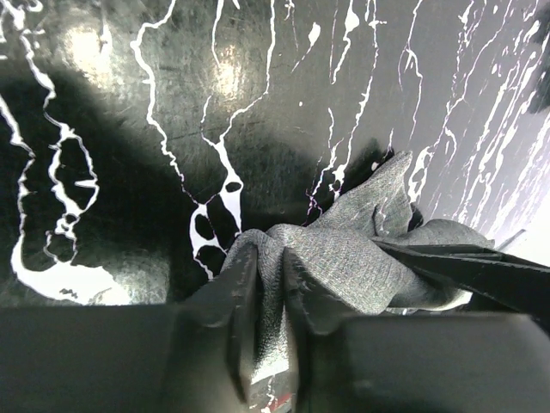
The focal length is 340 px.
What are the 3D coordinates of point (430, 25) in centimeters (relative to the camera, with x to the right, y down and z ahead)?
(8.0, -9.5, 17.0)

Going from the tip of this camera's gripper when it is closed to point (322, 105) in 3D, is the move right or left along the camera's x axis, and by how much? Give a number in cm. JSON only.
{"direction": "right", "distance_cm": 2.2}

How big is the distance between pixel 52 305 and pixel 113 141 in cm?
5.7

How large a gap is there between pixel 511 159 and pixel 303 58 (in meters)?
0.355

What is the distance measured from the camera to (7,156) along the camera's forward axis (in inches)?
3.26

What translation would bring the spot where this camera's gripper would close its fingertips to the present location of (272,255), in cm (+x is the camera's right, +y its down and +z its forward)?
(0.0, -0.1, -1.0)

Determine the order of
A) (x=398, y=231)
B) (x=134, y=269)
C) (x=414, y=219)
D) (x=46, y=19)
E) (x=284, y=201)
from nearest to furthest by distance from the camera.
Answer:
1. (x=46, y=19)
2. (x=134, y=269)
3. (x=284, y=201)
4. (x=398, y=231)
5. (x=414, y=219)

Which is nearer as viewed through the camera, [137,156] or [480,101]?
[137,156]

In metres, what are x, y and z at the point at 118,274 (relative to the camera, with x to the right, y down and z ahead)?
(-0.056, 0.023, 0.118)

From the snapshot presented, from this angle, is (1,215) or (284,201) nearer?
(1,215)

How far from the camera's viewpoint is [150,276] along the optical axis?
0.127 metres

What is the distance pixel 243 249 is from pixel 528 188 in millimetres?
546

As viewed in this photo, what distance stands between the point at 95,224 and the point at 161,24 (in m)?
0.063

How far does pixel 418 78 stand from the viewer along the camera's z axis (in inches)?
7.27

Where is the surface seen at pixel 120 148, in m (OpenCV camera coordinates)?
(-0.046, -0.018, 0.100)

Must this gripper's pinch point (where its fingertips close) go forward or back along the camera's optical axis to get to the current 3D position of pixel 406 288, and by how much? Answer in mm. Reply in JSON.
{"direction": "forward", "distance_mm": 31}

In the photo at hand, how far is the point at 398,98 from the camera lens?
7.11 inches

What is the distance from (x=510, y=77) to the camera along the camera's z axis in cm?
26.9

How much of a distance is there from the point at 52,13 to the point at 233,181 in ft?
0.243

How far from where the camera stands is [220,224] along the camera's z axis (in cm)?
13.9

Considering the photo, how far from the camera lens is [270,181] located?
0.146 m

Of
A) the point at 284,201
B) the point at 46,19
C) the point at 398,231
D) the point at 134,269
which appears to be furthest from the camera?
the point at 398,231

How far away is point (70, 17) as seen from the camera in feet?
0.259

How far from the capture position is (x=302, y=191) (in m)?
0.163

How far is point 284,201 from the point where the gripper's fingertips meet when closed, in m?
0.025

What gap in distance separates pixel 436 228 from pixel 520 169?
270mm

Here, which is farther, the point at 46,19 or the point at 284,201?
the point at 284,201
